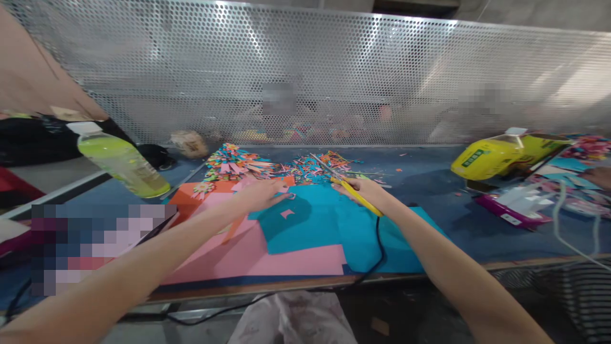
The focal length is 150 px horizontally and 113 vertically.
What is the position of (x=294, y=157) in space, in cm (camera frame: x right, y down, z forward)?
(-5.4, -7.8, 57.3)

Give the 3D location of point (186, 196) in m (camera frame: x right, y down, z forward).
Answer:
(-0.303, 0.078, 0.370)

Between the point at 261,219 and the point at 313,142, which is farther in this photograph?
the point at 313,142

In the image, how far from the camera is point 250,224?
30.1cm

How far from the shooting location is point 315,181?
0.439 m

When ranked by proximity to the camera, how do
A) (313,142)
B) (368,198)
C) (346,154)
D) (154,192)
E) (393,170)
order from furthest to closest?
(313,142), (346,154), (393,170), (154,192), (368,198)

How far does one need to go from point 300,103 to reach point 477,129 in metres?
1.174

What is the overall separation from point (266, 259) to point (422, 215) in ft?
1.126

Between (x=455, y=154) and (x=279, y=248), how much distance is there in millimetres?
839

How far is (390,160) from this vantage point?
1.926ft

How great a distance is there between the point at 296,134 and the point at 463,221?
28.56 inches

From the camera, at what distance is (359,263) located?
0.779 ft

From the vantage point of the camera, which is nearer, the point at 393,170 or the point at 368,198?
the point at 368,198

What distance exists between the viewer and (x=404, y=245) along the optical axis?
272 mm

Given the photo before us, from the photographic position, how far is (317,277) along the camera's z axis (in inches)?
8.72

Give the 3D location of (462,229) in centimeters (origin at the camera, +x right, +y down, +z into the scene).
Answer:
(31.9, 15.6, 31.1)

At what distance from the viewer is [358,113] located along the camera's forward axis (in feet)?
3.550

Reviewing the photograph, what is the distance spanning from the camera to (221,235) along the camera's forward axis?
0.280 meters

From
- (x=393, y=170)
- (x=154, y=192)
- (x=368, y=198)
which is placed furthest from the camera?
(x=393, y=170)

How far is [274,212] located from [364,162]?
16.15 inches

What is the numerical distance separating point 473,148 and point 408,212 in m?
0.469

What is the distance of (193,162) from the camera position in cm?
54.0

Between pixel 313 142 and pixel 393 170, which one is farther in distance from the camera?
pixel 313 142
